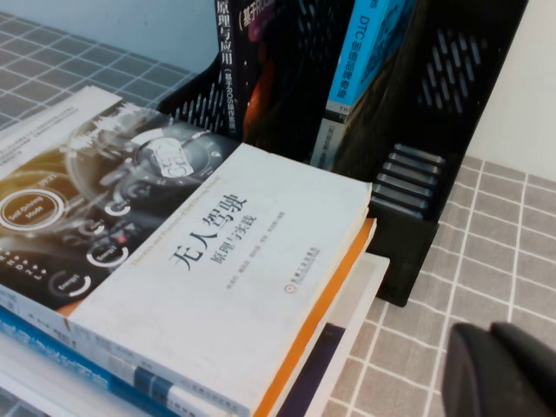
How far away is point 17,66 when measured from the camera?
59.8cm

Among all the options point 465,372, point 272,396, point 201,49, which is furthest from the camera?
point 201,49

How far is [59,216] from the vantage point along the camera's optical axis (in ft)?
1.063

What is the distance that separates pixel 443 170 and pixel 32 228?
449 millimetres

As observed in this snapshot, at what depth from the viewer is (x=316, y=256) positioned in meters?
0.319

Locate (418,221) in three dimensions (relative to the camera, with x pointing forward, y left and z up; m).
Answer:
(0.386, -0.104, -0.001)

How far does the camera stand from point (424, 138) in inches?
24.56

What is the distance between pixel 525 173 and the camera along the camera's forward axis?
0.617 meters

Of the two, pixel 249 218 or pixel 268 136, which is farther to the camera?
pixel 268 136

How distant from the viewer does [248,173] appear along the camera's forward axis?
378 mm

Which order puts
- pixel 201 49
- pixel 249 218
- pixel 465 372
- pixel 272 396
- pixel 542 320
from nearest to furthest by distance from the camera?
pixel 465 372
pixel 272 396
pixel 249 218
pixel 542 320
pixel 201 49

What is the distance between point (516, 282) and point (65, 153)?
15.52 inches

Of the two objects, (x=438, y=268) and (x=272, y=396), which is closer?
(x=272, y=396)

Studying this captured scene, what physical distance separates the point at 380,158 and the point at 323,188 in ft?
0.723

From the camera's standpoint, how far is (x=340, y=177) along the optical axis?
1.249 ft

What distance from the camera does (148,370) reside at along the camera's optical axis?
10.49 inches

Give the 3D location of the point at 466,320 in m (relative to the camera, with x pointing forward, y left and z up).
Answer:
(0.439, -0.158, -0.083)

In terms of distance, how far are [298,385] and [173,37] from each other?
48.1cm

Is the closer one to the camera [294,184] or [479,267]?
[294,184]

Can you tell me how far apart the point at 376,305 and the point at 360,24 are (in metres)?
0.221

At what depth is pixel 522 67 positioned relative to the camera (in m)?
0.556

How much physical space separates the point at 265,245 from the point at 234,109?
0.478 ft

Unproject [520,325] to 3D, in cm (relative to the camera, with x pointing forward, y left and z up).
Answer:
(44.2, -20.3, -8.7)
